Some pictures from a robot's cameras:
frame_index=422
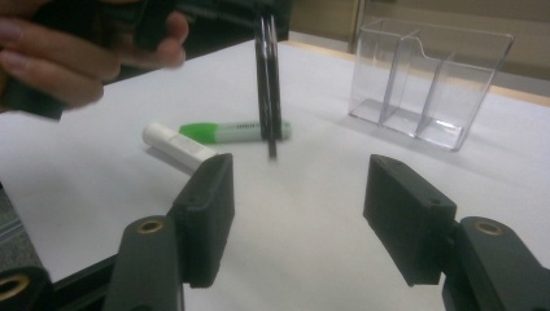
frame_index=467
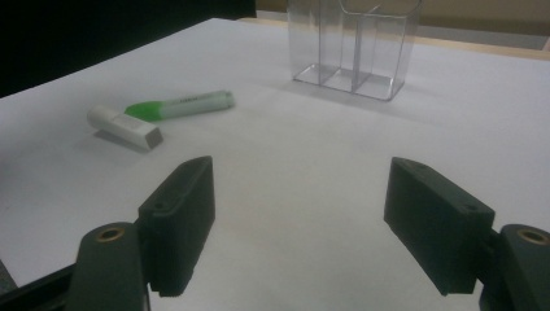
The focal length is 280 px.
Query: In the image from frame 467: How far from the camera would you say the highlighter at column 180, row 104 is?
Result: 31.4 centimeters
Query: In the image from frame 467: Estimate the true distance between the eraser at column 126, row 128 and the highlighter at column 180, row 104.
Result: 6.6 centimeters
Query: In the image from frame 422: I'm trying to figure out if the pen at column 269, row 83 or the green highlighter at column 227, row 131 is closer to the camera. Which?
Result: the pen
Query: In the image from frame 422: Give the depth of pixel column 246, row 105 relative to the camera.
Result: 37.4 centimeters
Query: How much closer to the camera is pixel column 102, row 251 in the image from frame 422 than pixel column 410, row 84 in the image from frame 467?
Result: 13.0 centimeters
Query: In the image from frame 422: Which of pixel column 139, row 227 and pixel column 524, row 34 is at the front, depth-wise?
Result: pixel column 139, row 227
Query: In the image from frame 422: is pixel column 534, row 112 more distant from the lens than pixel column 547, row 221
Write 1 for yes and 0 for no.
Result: 1
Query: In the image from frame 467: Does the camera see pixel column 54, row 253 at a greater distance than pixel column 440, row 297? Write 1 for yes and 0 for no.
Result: 1
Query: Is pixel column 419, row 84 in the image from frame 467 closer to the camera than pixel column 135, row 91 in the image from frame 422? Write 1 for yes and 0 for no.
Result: 1
